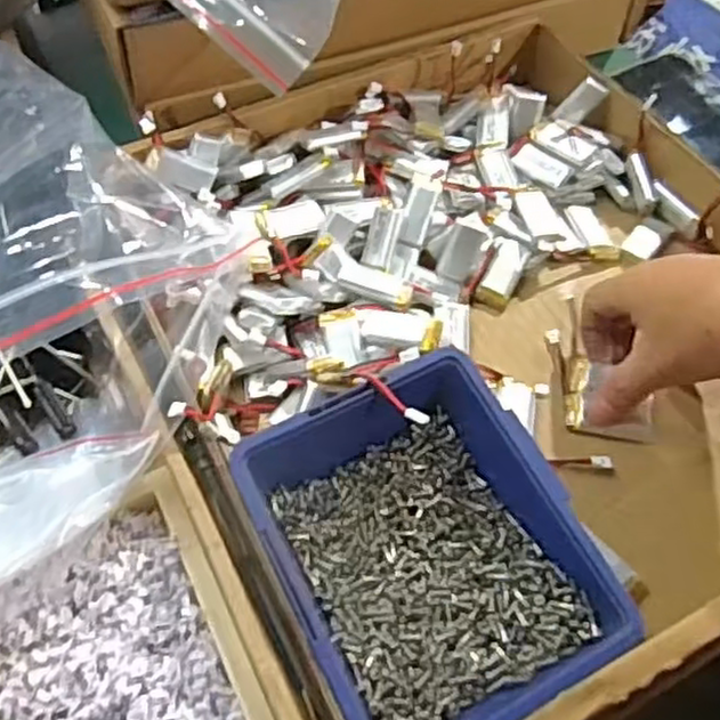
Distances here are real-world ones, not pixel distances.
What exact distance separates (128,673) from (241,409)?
13.4 centimetres

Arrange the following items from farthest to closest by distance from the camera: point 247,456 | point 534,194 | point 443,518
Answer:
point 534,194, point 443,518, point 247,456

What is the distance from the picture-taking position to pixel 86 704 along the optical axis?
0.345 m

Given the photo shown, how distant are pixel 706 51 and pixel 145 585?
42.18 inches

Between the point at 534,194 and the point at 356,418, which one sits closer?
the point at 356,418

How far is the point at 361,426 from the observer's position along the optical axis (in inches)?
15.53

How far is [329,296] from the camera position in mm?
447

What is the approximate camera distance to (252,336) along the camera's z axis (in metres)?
0.418

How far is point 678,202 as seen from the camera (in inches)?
20.18

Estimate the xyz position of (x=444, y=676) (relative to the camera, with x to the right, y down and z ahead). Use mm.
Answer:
(31, 123, 349)

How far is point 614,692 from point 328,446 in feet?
0.485

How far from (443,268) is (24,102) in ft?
0.819

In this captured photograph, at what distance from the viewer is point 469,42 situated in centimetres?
54.1

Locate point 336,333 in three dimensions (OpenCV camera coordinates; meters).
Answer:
(-0.014, -0.016, 0.424)

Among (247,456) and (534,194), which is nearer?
(247,456)

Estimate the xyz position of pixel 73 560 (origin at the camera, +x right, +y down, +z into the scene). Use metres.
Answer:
(-0.129, 0.087, 0.366)

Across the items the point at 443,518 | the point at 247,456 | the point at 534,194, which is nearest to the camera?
the point at 247,456

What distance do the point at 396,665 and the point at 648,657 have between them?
0.315 ft

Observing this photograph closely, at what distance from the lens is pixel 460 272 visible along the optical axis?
47.8cm

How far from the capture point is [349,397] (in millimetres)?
369

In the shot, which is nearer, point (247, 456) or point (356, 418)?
point (247, 456)

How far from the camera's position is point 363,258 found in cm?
47.1

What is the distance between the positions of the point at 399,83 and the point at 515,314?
0.182 meters
